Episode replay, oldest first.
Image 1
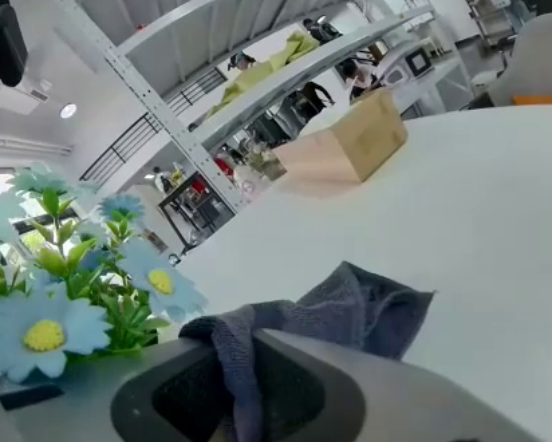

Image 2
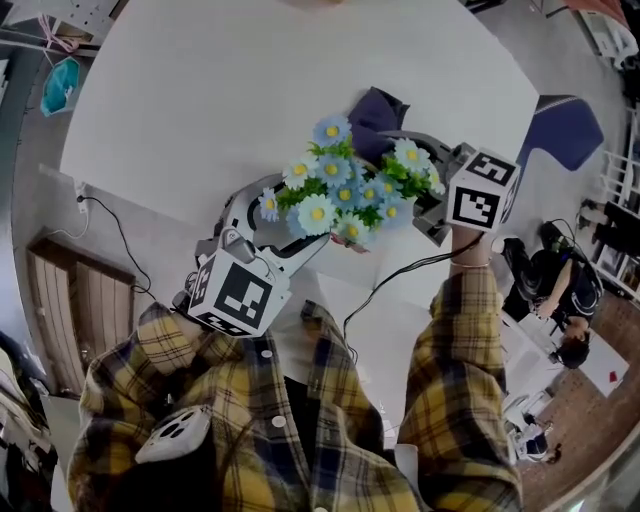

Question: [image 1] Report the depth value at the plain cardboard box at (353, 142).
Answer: Roughly 24.0 cm.

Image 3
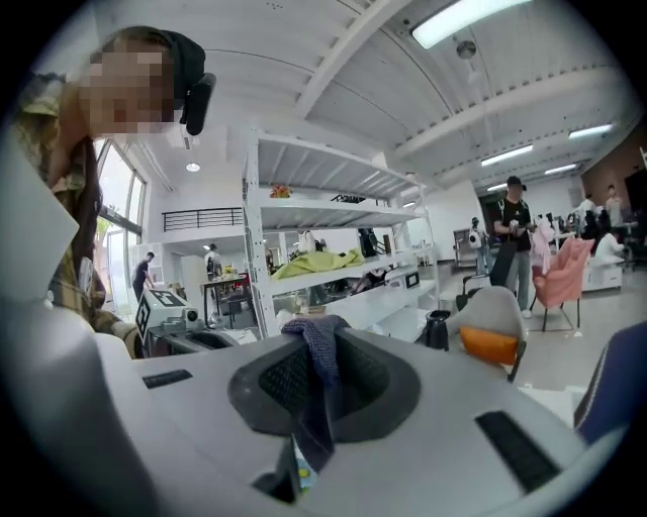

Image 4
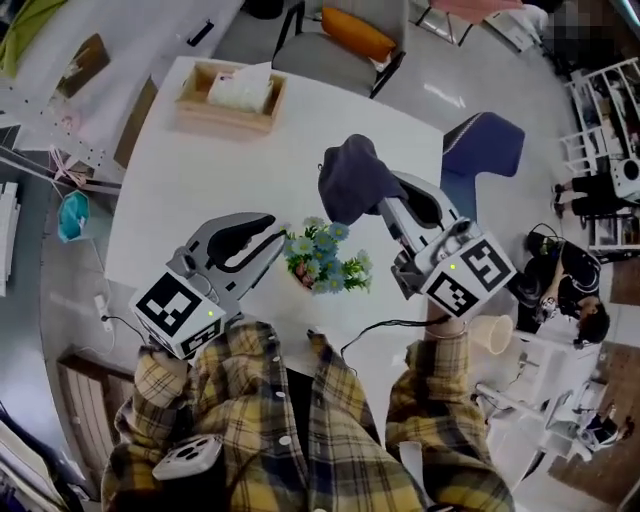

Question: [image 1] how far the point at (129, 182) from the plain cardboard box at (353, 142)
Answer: Estimated: 748.4 cm.

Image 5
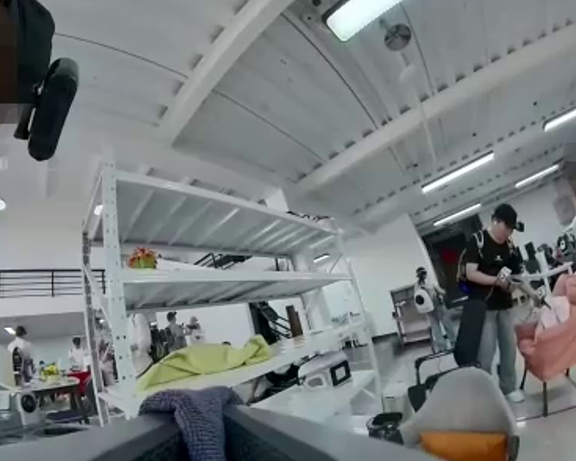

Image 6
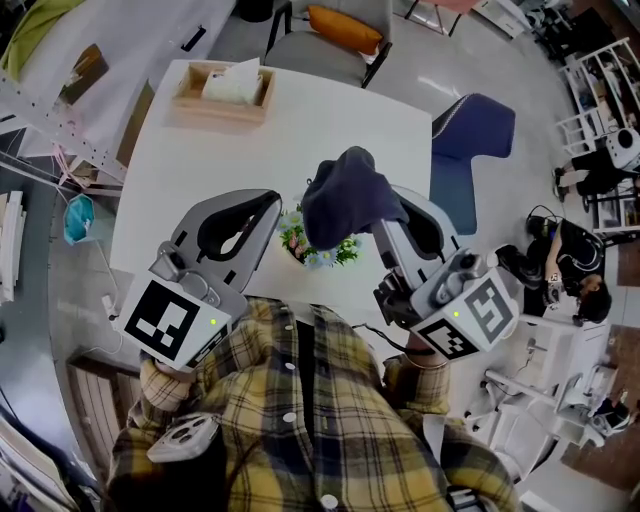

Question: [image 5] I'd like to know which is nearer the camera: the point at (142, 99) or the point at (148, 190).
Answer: That's the point at (148, 190).

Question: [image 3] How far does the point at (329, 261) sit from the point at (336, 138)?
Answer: Close to 182.6 cm.

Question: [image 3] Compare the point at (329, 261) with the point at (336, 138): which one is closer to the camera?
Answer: The point at (329, 261) sits closer.

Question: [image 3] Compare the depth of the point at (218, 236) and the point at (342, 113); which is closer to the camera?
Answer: It looks like the point at (342, 113) is nearer.

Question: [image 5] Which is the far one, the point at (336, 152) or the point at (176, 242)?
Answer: That would be the point at (336, 152).

